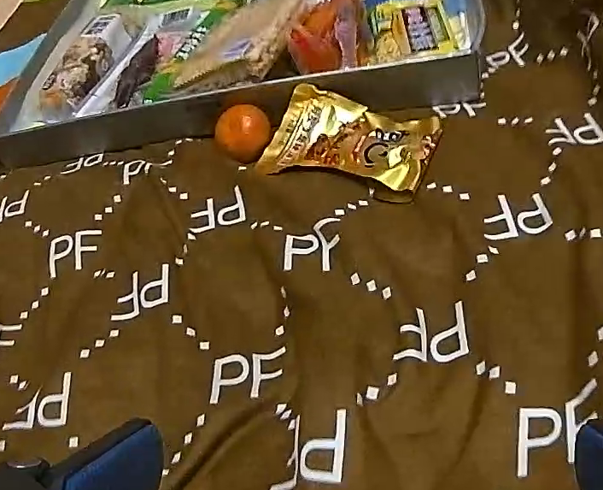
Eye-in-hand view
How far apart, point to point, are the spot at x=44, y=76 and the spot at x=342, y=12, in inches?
Approx. 10.1 inches.
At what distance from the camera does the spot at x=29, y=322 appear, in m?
Approx. 0.323 meters.
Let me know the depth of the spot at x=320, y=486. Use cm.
Approx. 20.2 centimeters.
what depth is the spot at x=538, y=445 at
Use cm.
Approx. 19.2 centimeters.
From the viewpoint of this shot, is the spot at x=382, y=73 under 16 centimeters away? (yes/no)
No.
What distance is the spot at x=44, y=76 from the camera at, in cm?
Approx. 49.3 centimeters.
